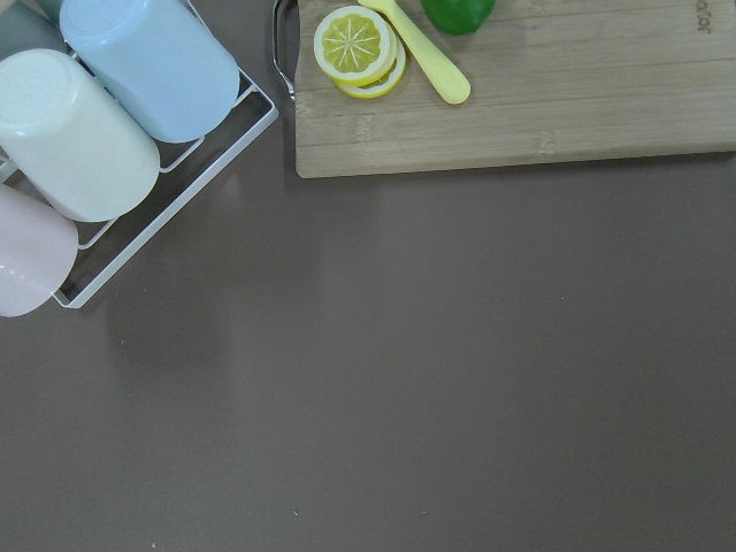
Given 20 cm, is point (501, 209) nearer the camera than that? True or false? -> false
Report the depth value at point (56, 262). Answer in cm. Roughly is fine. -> Its depth is about 33 cm.
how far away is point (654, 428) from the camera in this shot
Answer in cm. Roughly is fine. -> 37 cm.
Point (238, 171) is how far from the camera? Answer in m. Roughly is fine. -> About 0.43 m from the camera.
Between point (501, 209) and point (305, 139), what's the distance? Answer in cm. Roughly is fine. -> 16 cm or so.
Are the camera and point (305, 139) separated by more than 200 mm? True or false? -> true
